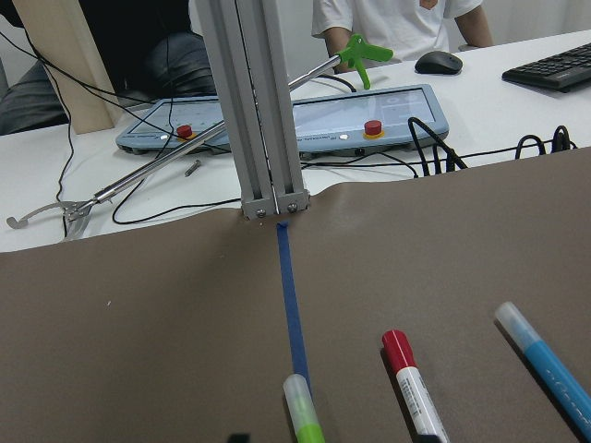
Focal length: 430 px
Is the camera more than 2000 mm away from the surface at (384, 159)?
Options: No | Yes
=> No
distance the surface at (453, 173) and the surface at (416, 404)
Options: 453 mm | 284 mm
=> 284 mm
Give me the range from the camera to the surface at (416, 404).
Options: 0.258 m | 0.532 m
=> 0.258 m
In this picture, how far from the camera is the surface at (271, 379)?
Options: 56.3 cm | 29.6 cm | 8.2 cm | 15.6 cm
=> 29.6 cm
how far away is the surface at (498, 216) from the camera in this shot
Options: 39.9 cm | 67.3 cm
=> 39.9 cm
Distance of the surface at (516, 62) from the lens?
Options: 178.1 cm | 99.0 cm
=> 99.0 cm
